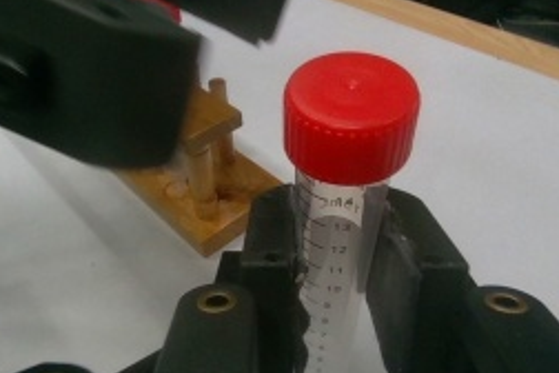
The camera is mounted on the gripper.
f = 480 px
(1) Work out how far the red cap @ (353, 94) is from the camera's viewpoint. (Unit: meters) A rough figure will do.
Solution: 0.06 meters
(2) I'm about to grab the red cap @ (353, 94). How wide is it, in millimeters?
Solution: 16 millimeters
